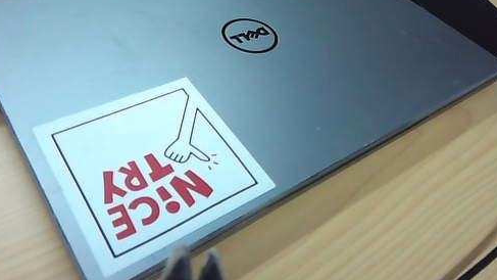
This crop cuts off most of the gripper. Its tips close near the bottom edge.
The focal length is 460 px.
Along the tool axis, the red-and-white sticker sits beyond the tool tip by 117mm.
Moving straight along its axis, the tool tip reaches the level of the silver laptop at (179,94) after 169mm.
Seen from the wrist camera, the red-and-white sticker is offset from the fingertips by 38mm left.
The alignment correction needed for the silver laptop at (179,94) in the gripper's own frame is 29mm left and 56mm down.
